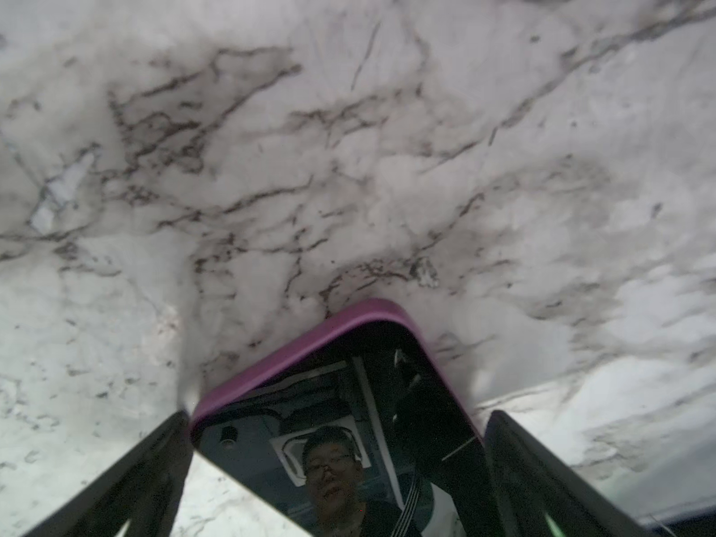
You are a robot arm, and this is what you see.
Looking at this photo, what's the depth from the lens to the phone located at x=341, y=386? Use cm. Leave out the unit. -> 8.6
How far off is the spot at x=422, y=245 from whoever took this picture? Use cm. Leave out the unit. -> 7.9
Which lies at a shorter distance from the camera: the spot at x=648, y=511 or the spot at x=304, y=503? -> spot at x=304, y=503
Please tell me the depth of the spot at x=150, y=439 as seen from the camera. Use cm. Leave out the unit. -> 7.8
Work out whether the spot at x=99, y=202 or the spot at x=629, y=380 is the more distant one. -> spot at x=629, y=380
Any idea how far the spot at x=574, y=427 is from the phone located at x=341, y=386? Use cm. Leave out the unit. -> 9.6
